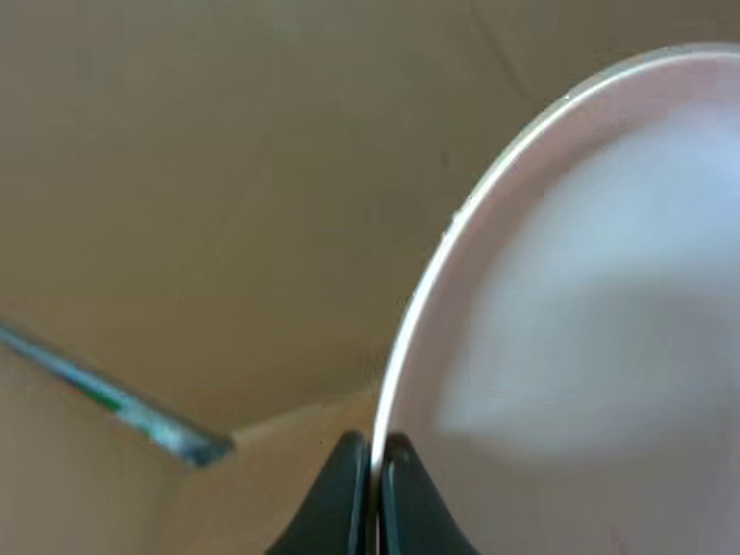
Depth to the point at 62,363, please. 84.8cm
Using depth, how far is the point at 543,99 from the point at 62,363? 84.4cm
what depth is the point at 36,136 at 53.9cm
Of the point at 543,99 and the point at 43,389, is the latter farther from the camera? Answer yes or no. yes
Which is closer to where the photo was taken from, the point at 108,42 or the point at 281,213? the point at 108,42
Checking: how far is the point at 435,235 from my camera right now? 58.0cm
